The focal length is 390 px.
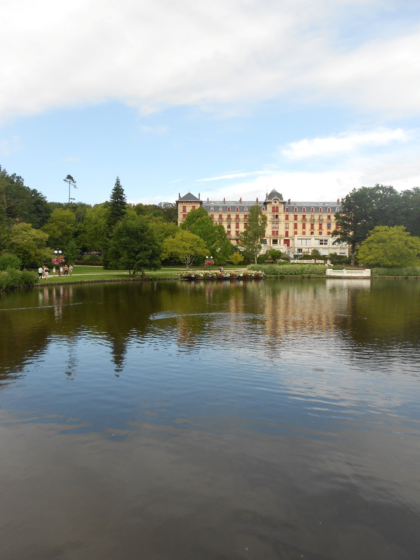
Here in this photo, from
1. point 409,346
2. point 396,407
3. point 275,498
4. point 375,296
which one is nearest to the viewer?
point 275,498

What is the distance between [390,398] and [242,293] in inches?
1174

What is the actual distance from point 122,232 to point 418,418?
2216 inches

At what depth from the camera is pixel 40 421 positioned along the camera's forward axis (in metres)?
9.25

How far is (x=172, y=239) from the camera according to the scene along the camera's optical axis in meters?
75.2

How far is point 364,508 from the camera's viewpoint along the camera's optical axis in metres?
6.16

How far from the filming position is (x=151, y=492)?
6.50 m

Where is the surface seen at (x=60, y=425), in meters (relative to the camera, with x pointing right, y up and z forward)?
(-3.46, -3.36, 9.02)

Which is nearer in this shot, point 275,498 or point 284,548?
point 284,548

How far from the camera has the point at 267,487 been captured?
6.65 metres

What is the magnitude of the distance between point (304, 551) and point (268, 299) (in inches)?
1176

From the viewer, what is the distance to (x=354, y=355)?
15.1 meters

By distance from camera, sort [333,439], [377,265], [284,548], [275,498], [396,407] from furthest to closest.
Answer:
[377,265], [396,407], [333,439], [275,498], [284,548]

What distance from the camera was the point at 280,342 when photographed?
17.3 metres

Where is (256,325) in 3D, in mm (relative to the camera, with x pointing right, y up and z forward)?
(2596, -2506, 21547)

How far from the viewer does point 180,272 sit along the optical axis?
218ft

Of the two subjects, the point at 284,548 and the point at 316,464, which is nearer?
the point at 284,548

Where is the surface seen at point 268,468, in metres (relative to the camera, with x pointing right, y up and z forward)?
(1.09, -3.48, 7.18)

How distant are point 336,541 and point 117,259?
60725mm

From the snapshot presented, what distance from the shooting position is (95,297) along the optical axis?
36.1m

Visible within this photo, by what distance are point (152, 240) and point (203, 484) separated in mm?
54271

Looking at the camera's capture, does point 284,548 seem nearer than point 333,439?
Yes

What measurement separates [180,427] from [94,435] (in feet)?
6.11
